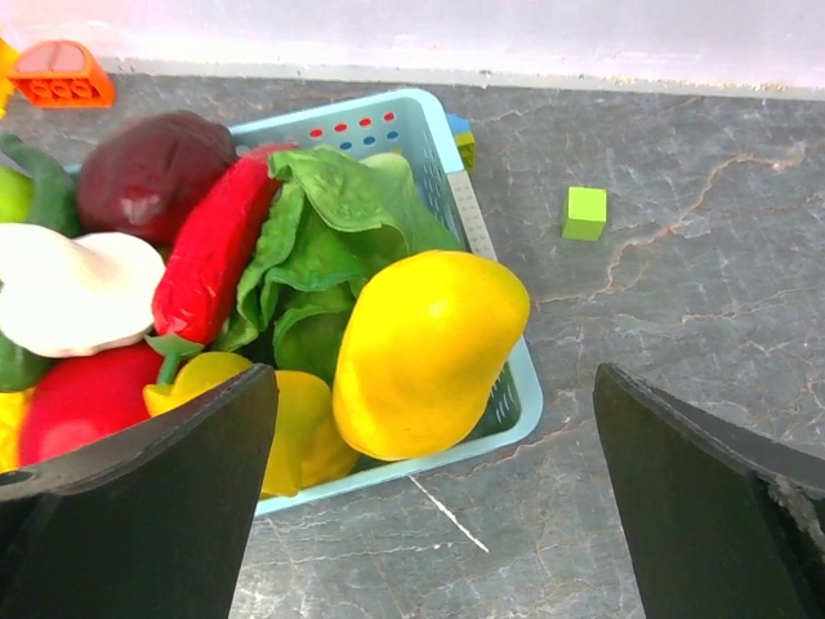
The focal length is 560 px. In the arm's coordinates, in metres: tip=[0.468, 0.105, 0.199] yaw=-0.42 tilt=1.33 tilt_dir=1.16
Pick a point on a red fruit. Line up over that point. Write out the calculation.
Red fruit: pixel (88, 393)
Spot straight below the gripper: (440, 427)
Gap right in the picture ≈ -0.133 m
Gap up in the picture ≈ 0.012 m
Picture right, in the arm's axes = (cos(yaw), sin(yaw)) = (cos(-0.42), sin(-0.42)) = (0.913, -0.408)
Picture up, in the arm's axes = (-sin(yaw), cos(yaw)) = (0.408, 0.913)
Move = gap right × picture right + gap up × picture up = -0.133 × (0.913, -0.408) + 0.012 × (0.408, 0.913) = (-0.117, 0.065) m
New position = tip + move = (0.468, 0.105) + (-0.117, 0.065) = (0.351, 0.170) m
Length of the move = √((-0.117)² + 0.065²) = 0.134 m
Lined up before the move (within 0.02 m)? 0.134 ≥ 0.02, so no
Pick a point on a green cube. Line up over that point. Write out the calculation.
Green cube: pixel (585, 205)
Spot straight below the gripper: (440, 427)
Gap right in the picture ≈ 0.091 m
Gap up in the picture ≈ 0.166 m
Picture right, in the arm's axes = (cos(yaw), sin(yaw)) = (cos(-0.42), sin(-0.42)) = (0.913, -0.408)
Picture up, in the arm's axes = (-sin(yaw), cos(yaw)) = (0.408, 0.913)
Move = gap right × picture right + gap up × picture up = 0.091 × (0.913, -0.408) + 0.166 × (0.408, 0.913) = (0.151, 0.114) m
New position = tip + move = (0.468, 0.105) + (0.151, 0.114) = (0.619, 0.219) m
Length of the move = √(0.151² + 0.114²) = 0.189 m
Lined up before the move (within 0.02 m)? 0.189 ≥ 0.02, so no
